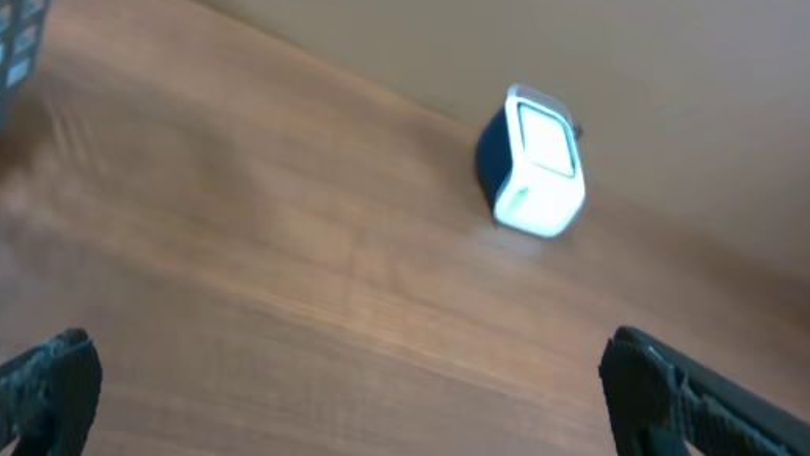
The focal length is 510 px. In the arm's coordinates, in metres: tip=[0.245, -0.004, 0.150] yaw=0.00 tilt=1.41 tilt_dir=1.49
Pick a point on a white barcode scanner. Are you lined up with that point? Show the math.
White barcode scanner: at (528, 165)
Spot straight below the gripper: below the image
Error right in the image ≈ 0.234 m
Error up in the image ≈ 0.339 m
Image right, in the arm's axes = (cos(yaw), sin(yaw)) = (cos(0.00), sin(0.00)) = (1.000, 0.000)
Image up, in the arm's axes = (-sin(yaw), cos(yaw)) = (0.000, 1.000)
Move = error right × image right + error up × image up = 0.234 × (1.000, 0.000) + 0.339 × (0.000, 1.000) = (0.234, 0.339) m
Goal = tip + move = (0.245, -0.004) + (0.234, 0.339) = (0.479, 0.335) m
Length of the move = √(0.234² + 0.339²) = 0.412 m
Lined up (within 0.02 m)? 0.412 ≥ 0.02, so no
